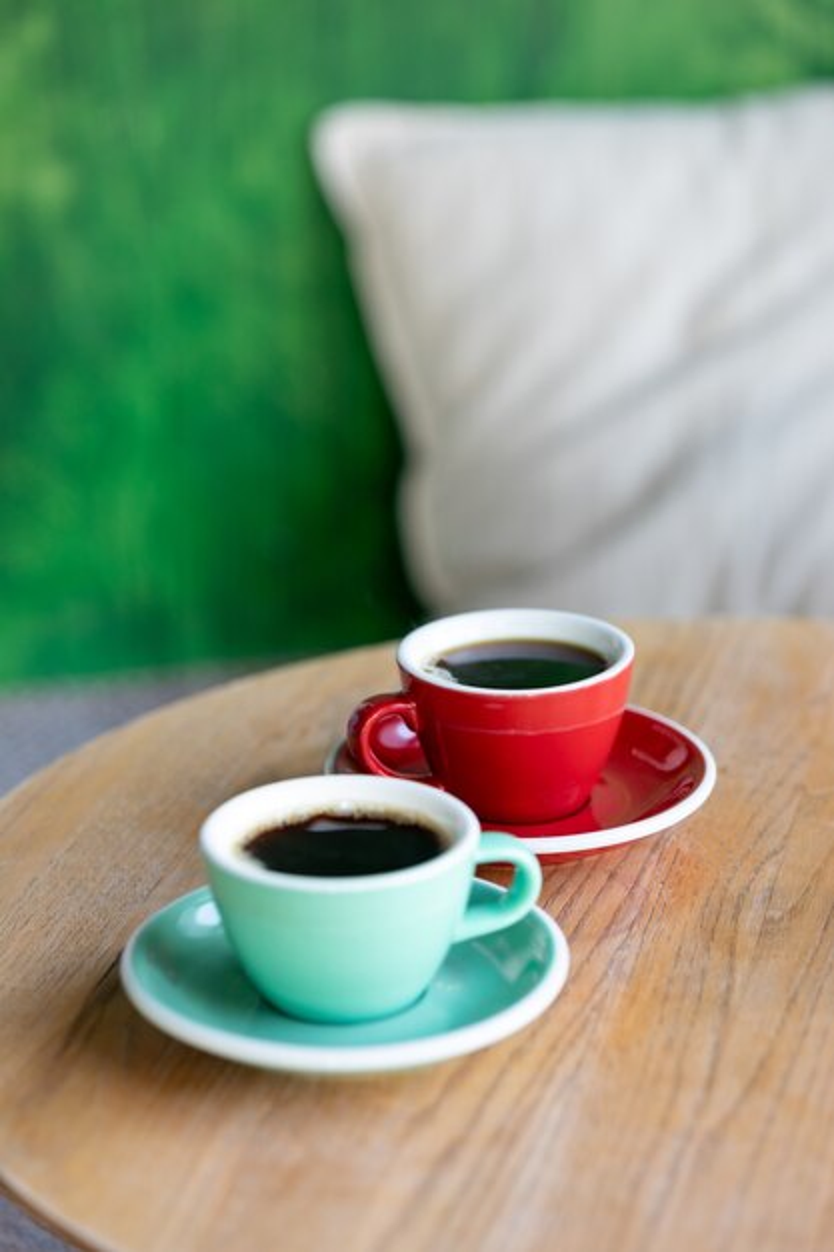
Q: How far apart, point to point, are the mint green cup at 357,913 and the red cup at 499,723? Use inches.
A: 6.4 in
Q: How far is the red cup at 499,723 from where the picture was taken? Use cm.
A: 92.2 cm
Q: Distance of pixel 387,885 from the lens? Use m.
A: 0.773 m
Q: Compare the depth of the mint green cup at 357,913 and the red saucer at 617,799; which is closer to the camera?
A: The mint green cup
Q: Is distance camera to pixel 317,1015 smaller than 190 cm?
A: Yep
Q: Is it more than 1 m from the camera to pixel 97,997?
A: Nope
